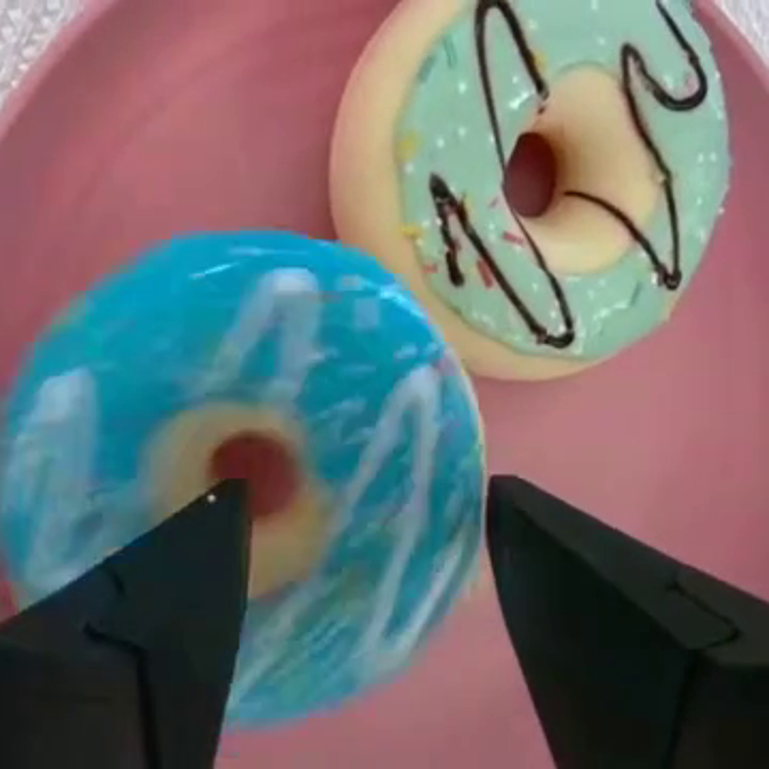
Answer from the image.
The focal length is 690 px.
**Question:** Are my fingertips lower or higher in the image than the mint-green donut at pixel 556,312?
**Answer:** Lower

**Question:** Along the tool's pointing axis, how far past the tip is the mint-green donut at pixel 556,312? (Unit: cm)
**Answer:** 2.7 cm

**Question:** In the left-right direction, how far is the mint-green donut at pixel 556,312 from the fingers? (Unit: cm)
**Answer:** 3.4 cm to the right

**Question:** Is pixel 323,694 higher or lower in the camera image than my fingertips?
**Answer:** Lower

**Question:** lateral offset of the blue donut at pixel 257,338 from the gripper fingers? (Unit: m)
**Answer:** 0.018 m to the left

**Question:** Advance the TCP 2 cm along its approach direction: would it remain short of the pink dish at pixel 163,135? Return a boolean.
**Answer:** True

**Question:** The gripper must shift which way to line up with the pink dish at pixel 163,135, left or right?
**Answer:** Left

